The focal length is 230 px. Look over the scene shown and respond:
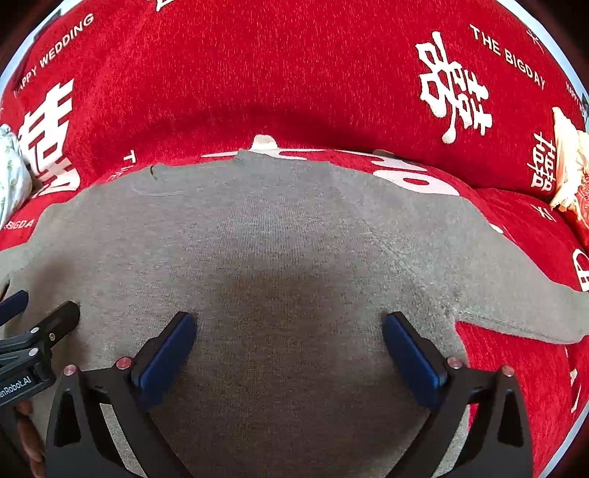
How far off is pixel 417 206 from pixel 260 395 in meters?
0.19

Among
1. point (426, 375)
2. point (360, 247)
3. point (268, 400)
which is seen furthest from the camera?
point (360, 247)

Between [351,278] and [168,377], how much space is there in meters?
0.11

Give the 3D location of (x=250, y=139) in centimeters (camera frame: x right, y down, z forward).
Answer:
(-5.8, -16.9, 30.8)

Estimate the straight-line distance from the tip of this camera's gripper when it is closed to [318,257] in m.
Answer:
0.04

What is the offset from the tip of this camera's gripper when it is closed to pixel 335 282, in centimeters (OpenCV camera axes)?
(2.5, -1.9, -0.4)

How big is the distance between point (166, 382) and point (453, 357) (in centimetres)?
11.3

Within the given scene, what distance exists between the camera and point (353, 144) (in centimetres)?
30.4

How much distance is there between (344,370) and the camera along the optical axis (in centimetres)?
9.1

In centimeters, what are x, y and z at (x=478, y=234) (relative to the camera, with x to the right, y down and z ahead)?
(17.5, -1.6, 15.4)

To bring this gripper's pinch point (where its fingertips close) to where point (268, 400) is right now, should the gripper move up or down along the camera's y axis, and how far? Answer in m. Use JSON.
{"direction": "down", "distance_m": 0.028}

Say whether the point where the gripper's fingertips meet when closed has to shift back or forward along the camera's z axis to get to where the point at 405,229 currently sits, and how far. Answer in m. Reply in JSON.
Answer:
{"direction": "forward", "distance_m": 0.028}

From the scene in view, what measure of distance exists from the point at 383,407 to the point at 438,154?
37.1cm

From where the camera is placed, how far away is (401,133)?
26.7 cm

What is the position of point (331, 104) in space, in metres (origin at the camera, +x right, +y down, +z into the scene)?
(0.055, -0.190, 0.244)

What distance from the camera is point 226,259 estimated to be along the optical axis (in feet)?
0.45

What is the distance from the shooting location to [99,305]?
108mm

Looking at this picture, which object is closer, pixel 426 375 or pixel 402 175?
pixel 426 375

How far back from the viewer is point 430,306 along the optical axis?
0.352 ft

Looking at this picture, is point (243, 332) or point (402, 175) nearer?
point (243, 332)

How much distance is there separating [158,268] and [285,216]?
99mm

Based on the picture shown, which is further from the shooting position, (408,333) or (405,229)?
(405,229)

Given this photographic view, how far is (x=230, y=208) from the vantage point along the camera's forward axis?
0.18m

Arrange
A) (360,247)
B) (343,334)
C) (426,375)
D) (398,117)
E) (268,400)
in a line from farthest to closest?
(398,117), (360,247), (343,334), (268,400), (426,375)

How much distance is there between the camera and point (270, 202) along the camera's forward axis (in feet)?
0.60

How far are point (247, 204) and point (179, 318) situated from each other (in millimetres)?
111

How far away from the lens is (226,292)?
12.1 centimetres
